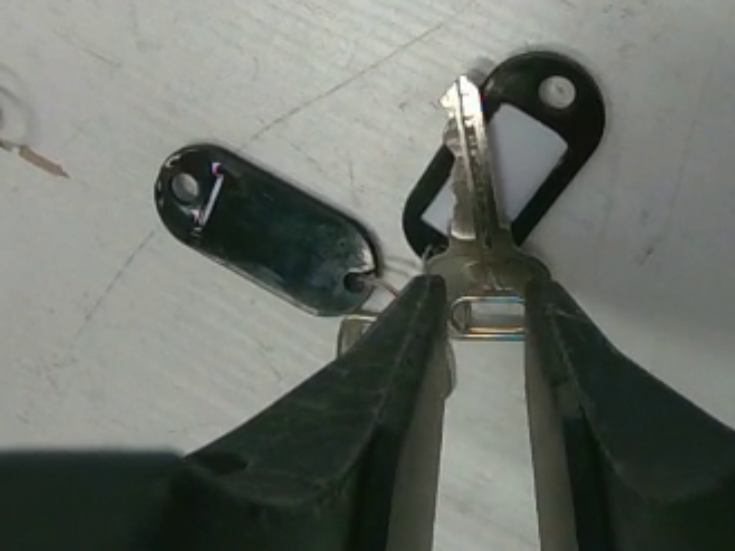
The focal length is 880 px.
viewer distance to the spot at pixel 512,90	15cm
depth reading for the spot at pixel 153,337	21cm
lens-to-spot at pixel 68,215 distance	20cm
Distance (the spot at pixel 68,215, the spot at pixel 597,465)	16cm
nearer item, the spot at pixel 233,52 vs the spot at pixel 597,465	the spot at pixel 597,465
